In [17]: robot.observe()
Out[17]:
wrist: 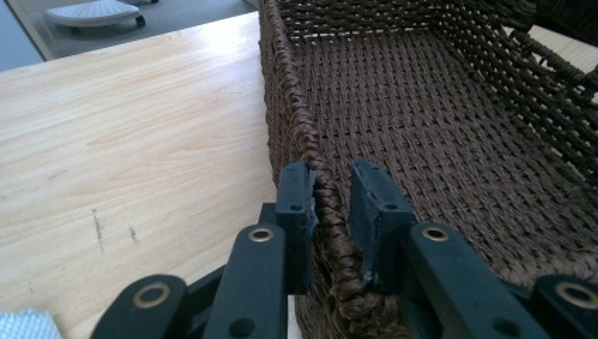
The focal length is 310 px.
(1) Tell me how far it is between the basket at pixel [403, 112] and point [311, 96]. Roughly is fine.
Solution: 10 cm
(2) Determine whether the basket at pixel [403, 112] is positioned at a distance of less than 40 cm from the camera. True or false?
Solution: true
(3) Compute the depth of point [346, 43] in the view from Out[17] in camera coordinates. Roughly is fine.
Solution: 40 cm
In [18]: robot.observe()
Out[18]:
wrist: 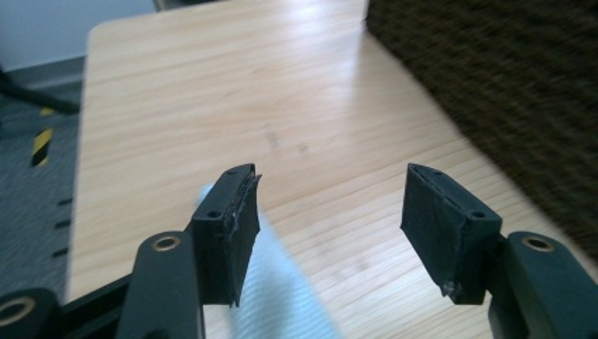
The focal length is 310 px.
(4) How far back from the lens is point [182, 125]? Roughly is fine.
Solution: 26 cm
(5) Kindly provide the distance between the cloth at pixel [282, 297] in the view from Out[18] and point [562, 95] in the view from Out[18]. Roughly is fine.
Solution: 19 cm
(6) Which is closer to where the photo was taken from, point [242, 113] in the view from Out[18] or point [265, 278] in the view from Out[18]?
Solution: point [265, 278] in the view from Out[18]
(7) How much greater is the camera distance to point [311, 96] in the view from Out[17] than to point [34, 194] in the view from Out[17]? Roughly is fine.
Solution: 8 cm
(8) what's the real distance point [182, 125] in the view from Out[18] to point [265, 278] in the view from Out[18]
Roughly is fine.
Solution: 16 cm
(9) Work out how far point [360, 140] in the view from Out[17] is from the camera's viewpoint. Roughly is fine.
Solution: 29 cm
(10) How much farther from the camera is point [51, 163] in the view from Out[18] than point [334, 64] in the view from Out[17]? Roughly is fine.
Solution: 67 cm
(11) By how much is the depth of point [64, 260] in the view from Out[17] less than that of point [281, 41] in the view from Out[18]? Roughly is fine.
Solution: 14 cm
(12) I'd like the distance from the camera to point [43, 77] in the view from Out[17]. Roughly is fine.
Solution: 35 cm
